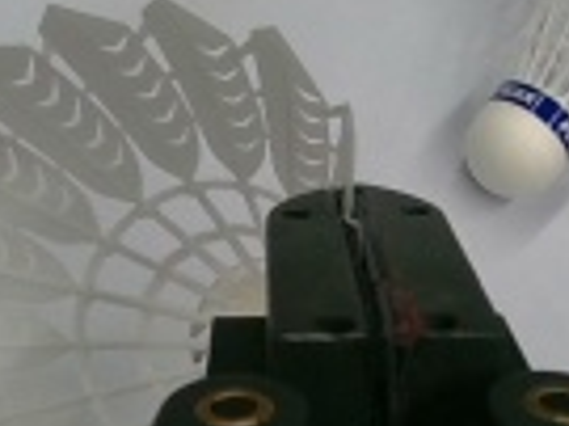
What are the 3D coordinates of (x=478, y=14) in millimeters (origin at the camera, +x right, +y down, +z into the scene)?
(55, -55, 265)

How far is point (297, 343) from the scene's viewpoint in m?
0.088

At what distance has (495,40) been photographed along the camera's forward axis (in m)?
0.263

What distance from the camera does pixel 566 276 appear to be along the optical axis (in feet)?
0.778

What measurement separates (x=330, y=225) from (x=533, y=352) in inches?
4.84

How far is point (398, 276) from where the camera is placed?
3.99 inches

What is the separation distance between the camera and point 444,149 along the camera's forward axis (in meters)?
0.245

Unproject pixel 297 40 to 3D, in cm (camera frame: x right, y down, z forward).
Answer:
(0.3, -4.5, 24.9)

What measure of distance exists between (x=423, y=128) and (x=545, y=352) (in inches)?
2.62

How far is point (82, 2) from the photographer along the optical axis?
0.786 ft

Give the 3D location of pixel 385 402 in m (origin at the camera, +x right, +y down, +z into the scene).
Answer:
(0.010, 0.019, 0.088)

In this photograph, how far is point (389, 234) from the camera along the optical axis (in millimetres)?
116

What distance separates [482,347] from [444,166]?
15.8cm

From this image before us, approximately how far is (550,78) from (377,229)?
0.414 ft

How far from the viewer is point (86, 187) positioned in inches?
6.81

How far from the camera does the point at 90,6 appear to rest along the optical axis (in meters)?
0.239
